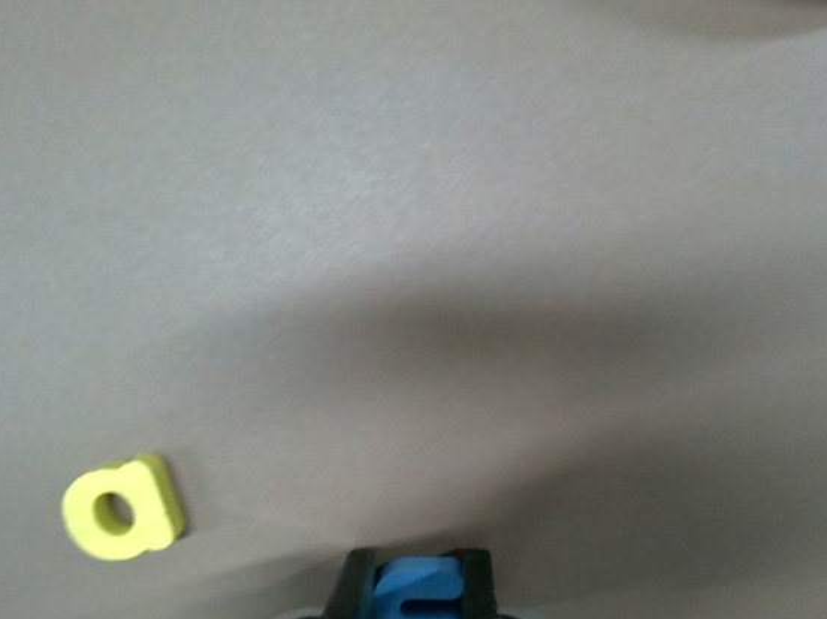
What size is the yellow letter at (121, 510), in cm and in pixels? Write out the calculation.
True size ≈ 2.7 cm
Edges: (67, 526), (175, 495)
Size in the image = sqrt((175 - 67)^2 + (526 - 495)^2) = 112 px
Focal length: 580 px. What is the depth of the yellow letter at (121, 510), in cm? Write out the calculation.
Distance from the camera = focal length * true size / size in the image = 580 * 2.7 / 112 = 14.0 cm
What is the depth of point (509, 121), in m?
0.142
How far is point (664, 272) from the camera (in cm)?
14.9
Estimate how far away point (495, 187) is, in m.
0.144
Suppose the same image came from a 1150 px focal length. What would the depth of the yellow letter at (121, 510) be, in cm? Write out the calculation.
Distance from the camera = focal length * true size / size in the image = 1150 * 2.7 / 112 = 27.7 cm
